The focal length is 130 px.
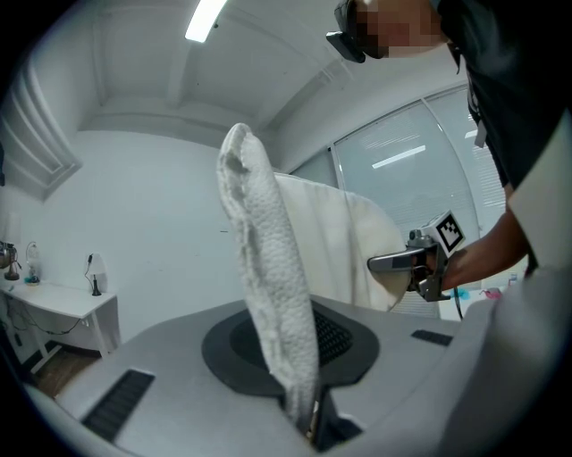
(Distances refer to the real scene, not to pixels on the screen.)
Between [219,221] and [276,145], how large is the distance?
1.914 meters

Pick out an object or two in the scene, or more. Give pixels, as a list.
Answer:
- white table (53, 300)

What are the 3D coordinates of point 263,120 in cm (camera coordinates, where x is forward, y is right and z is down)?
(208.2, -42.8, -201.3)

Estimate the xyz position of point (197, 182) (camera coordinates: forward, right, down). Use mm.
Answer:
(1398, -1054, -551)

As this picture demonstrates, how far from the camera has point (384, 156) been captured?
3.458 ft

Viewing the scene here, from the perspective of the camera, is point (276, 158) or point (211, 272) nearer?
point (211, 272)

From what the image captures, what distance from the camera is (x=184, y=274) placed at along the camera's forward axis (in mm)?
1175

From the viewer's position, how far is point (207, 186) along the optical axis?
1473 mm

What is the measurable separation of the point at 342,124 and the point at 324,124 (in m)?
0.299

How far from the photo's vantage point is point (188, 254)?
123.4 centimetres

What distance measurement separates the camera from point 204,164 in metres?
1.466

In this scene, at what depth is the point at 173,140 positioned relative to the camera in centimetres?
121.7

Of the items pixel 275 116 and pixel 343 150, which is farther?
pixel 275 116

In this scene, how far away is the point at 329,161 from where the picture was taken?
1.531 m

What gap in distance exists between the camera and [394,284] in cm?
17.9

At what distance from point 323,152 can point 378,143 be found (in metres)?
0.687

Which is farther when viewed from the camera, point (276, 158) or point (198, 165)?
point (276, 158)

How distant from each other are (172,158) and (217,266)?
55.26 inches
